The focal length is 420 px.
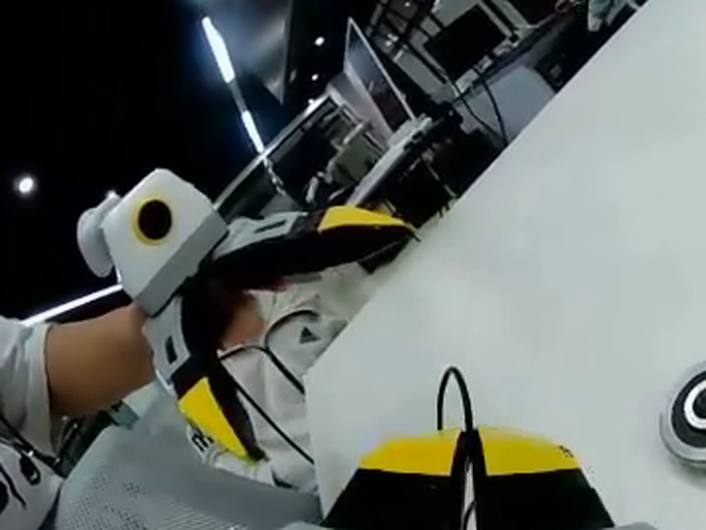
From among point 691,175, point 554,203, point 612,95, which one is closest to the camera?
point 691,175

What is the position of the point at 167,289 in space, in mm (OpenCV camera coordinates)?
(-114, 16, 235)

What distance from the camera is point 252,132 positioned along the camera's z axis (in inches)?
190.25

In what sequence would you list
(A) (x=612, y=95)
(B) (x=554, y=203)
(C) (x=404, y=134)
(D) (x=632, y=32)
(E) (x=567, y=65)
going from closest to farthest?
(B) (x=554, y=203)
(A) (x=612, y=95)
(D) (x=632, y=32)
(C) (x=404, y=134)
(E) (x=567, y=65)

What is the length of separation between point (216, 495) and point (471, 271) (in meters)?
0.30

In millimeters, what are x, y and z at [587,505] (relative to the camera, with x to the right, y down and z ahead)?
(40, 47, 59)

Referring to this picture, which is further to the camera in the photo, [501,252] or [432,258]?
[432,258]

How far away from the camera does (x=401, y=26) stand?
451.5 cm

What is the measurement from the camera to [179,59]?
3.06 metres

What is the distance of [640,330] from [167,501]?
1.073 feet

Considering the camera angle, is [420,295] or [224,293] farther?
[420,295]

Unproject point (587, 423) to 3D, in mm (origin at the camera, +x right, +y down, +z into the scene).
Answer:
(101, 75, 157)

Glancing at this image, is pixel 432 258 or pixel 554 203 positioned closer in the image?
pixel 554 203

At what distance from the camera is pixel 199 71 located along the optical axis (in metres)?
3.40

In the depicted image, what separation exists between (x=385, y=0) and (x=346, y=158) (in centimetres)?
210.9

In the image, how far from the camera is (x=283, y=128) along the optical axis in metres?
5.17

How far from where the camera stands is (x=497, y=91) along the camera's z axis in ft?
6.41

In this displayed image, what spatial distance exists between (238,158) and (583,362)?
5.46 m

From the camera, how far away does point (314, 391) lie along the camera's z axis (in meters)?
0.50

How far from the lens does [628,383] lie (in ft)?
0.50

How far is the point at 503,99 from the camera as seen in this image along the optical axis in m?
1.97

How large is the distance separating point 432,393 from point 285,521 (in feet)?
0.51
